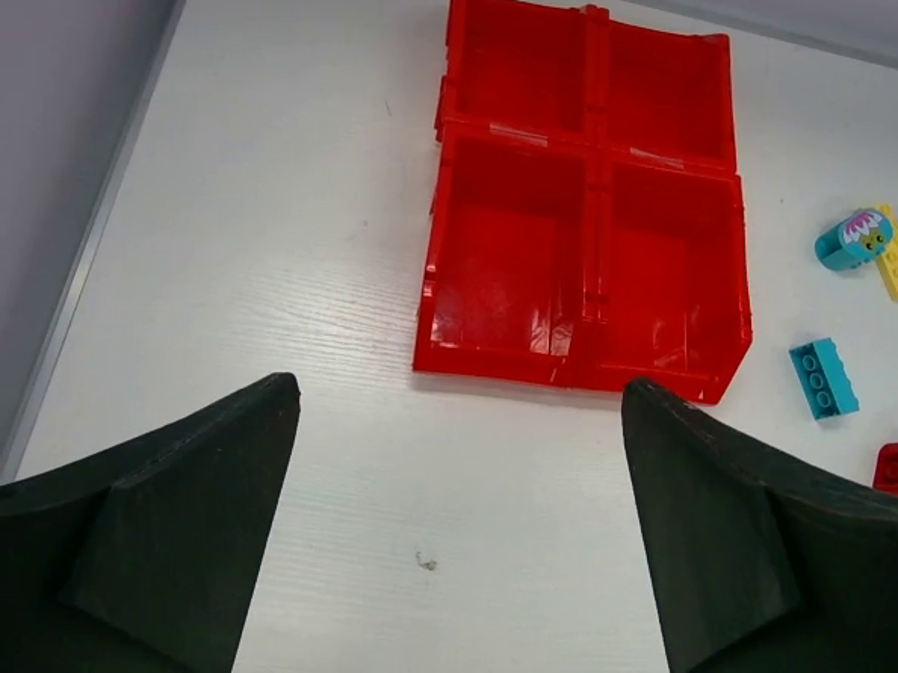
Turning the camera which way, left or right, would fail to move the blue brick at pixel (824, 381) toward the centre of the frame?
(A) right
(B) left
B
Suppose a check flags an error unless the blue brick at pixel (824, 381) sits right of the gripper from the camera's view. Would the check pass?
(A) yes
(B) no
A
